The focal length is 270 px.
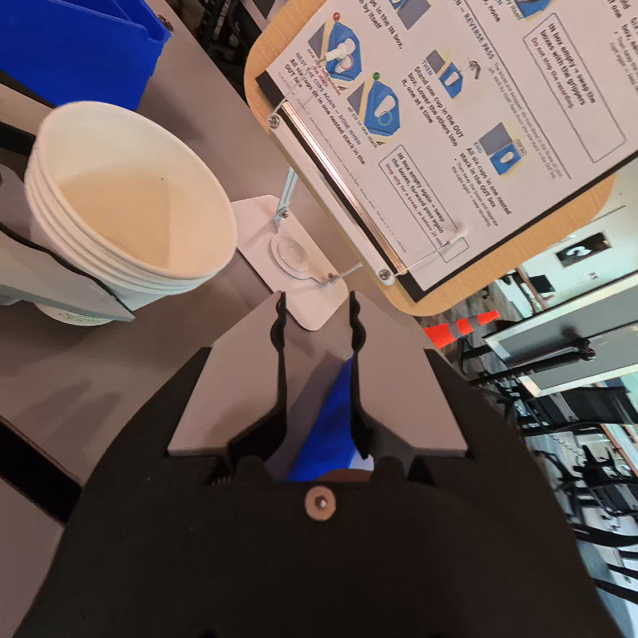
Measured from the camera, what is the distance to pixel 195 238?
17.6 centimetres

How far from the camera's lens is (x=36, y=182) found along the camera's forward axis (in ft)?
0.359

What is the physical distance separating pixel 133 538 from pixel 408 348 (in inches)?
3.30

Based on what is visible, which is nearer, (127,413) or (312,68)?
(127,413)

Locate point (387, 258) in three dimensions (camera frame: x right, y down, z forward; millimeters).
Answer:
(76, -68, 297)

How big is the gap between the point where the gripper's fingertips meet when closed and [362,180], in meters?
0.190

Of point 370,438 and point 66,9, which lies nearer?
point 370,438

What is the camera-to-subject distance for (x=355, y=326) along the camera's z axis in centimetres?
10.7

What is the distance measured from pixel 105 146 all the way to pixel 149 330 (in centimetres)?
15.7

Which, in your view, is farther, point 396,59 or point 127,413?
point 396,59

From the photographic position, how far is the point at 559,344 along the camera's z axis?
0.624 m

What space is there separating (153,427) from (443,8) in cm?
37.6

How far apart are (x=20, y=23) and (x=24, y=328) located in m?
0.238

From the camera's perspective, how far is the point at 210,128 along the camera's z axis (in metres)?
0.444

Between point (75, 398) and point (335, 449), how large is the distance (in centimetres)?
20.8

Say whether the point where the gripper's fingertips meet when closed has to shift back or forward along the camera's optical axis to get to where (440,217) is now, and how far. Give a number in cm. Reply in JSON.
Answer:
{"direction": "forward", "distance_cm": 12.8}

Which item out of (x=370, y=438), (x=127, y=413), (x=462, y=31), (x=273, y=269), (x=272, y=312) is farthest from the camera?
(x=273, y=269)

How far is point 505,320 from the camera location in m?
4.492

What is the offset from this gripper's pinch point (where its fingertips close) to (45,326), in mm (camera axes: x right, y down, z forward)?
(-210, 21, 53)

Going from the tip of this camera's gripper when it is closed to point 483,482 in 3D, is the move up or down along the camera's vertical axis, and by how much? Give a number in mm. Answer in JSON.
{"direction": "down", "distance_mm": 49}

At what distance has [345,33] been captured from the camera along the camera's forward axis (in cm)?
25.4

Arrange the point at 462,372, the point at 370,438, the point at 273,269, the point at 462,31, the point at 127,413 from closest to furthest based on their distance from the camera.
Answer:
the point at 370,438 → the point at 127,413 → the point at 462,31 → the point at 273,269 → the point at 462,372

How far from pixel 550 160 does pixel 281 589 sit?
36.1 centimetres

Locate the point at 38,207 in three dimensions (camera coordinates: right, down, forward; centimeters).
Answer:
(-11.9, -4.7, 11.3)

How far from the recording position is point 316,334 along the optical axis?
15.89 inches

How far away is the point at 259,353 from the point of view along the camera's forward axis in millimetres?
91

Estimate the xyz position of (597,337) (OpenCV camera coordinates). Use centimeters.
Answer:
(60.9, 4.0, 58.5)
